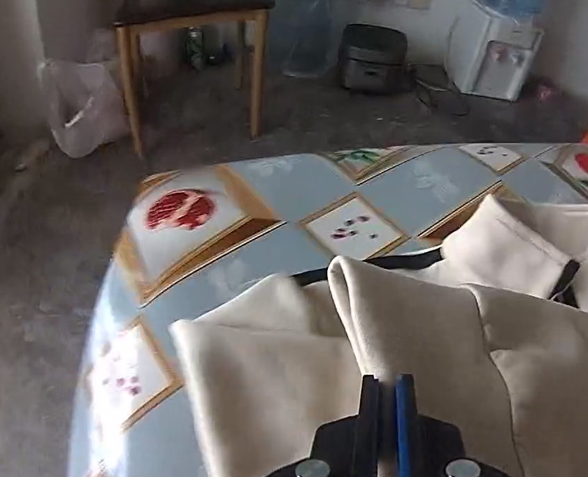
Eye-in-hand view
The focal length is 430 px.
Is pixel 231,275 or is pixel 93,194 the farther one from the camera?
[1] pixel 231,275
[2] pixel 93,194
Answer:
[2] pixel 93,194
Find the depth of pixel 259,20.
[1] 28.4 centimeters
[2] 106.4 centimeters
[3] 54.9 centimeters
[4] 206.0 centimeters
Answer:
[2] 106.4 centimeters
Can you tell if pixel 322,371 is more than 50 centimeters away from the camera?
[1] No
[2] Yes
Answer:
[1] No
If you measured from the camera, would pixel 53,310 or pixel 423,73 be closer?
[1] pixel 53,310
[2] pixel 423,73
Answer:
[1] pixel 53,310
